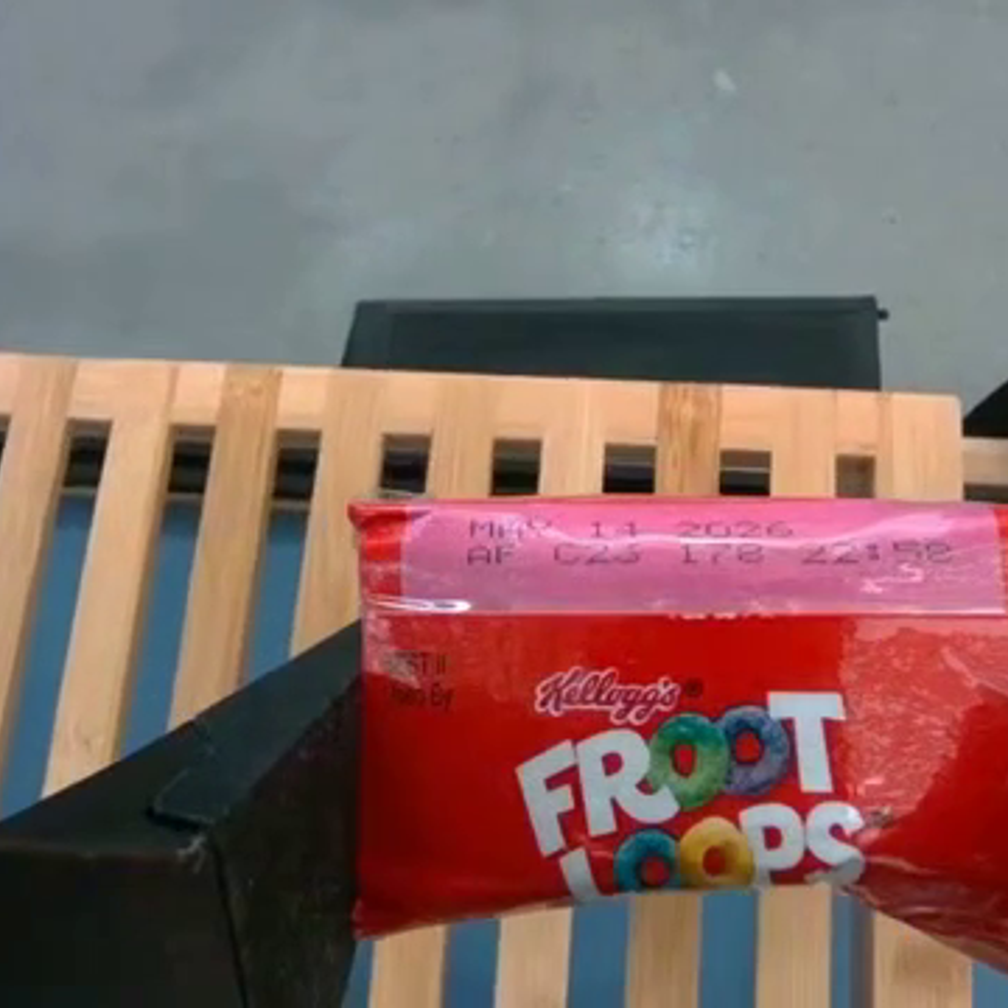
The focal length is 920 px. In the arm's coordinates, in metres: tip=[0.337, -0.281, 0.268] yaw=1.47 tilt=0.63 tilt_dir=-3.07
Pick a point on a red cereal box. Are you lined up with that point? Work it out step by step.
Red cereal box: pixel (718, 735)
Spot straight below the gripper: (695, 651)
Error right in the picture ≈ 0.003 m
Error up in the picture ≈ -0.010 m
Picture right, in the arm's axes = (cos(yaw), sin(yaw)) = (cos(1.47), sin(1.47)) = (0.101, 0.995)
Picture up, in the arm's axes = (-sin(yaw), cos(yaw)) = (-0.995, 0.101)
Move = error right × picture right + error up × picture up = 0.003 × (0.101, 0.995) + (-0.010) × (-0.995, 0.101) = (0.010, 0.002) m
New position = tip + move = (0.337, -0.281) + (0.010, 0.002) = (0.347, -0.279) m
Distance to move = √(0.010² + 0.002²) = 0.010 m
Lined up (within 0.02 m)? 0.010 < 0.02, so yes
